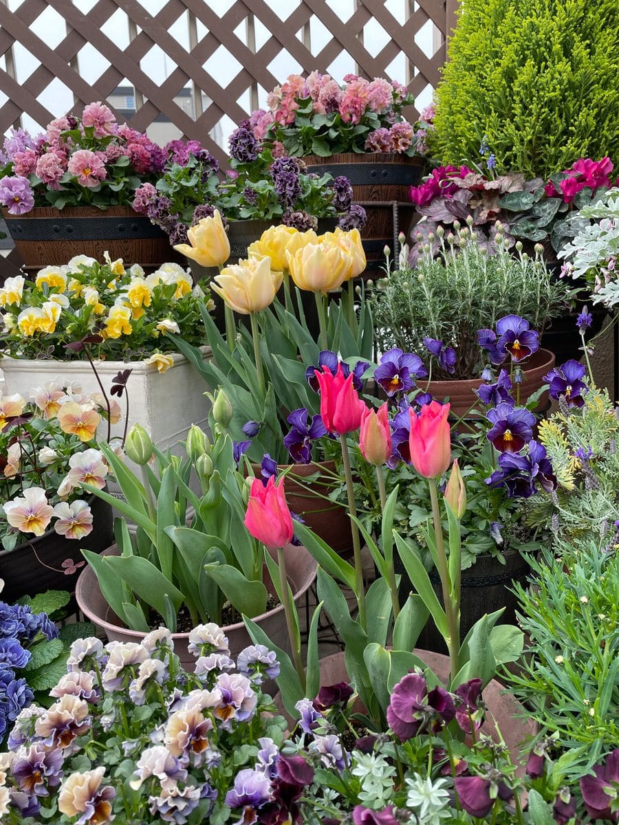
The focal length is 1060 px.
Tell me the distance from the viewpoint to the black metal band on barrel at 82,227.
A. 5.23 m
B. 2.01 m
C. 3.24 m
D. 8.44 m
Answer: B
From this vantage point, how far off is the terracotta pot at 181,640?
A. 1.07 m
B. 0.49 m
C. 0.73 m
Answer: A
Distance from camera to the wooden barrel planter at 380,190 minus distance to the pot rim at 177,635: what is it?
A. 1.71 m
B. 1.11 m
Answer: B
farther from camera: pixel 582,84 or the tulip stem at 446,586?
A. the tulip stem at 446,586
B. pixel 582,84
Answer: B
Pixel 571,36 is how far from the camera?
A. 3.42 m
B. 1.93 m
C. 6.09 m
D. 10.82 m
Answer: B
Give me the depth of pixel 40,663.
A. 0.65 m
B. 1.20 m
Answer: B
